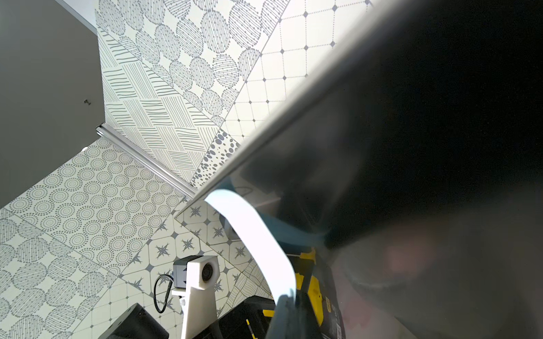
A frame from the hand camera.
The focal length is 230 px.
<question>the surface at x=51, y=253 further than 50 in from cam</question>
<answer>No.</answer>
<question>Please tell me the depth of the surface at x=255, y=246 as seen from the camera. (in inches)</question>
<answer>About 4.0 in.</answer>
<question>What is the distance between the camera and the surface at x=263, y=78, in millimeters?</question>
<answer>About 454 mm.</answer>
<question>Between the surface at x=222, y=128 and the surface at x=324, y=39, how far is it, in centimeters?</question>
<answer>About 34.1 cm.</answer>
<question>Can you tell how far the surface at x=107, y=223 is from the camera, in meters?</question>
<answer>About 0.784 m.</answer>
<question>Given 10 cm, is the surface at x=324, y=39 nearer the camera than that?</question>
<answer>No.</answer>
